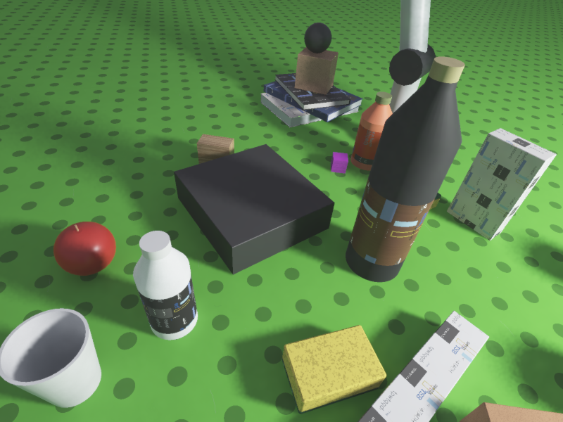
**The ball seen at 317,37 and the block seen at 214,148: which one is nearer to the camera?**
the block

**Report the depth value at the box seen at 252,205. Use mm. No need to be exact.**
542 millimetres or so.

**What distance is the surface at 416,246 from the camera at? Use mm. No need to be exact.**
About 586 millimetres from the camera.

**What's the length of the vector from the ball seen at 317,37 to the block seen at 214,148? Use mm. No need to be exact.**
roughly 381 millimetres

